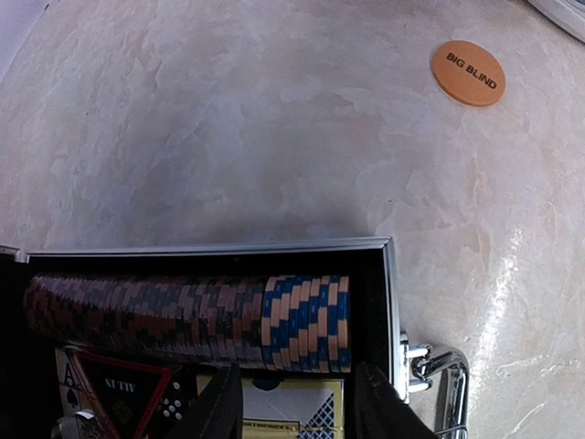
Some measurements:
(1) Camera-to-point (174, 250) range?
Solution: The depth is 13.3 centimetres.
(2) Camera-to-point (487, 306) range?
Solution: The depth is 13.8 centimetres.
(3) Camera-to-point (210, 347) range?
Solution: The depth is 11.4 centimetres.
(4) Camera-to-point (233, 358) range?
Solution: The depth is 11.4 centimetres.
(5) Camera-to-point (148, 54) range?
Solution: The depth is 20.2 centimetres.
